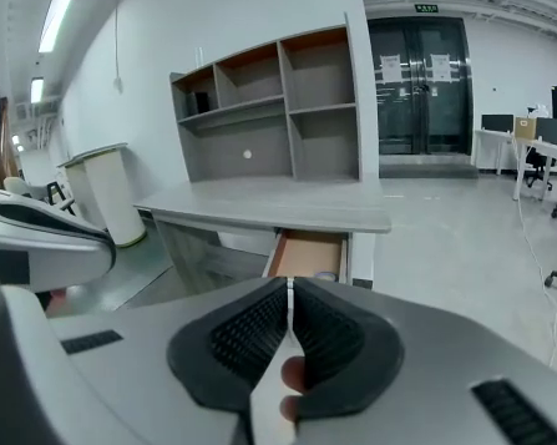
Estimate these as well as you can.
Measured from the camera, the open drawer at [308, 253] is 0.53 metres away.
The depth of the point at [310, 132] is 0.72 metres.
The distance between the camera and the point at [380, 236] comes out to 1.42 metres.
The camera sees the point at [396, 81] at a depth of 2.12 metres.
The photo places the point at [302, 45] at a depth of 0.50 metres.
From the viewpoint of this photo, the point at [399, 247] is 1.26 metres away.
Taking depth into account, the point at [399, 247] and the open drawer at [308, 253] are 1.09 metres apart.
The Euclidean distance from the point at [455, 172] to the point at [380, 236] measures 2.12 metres.
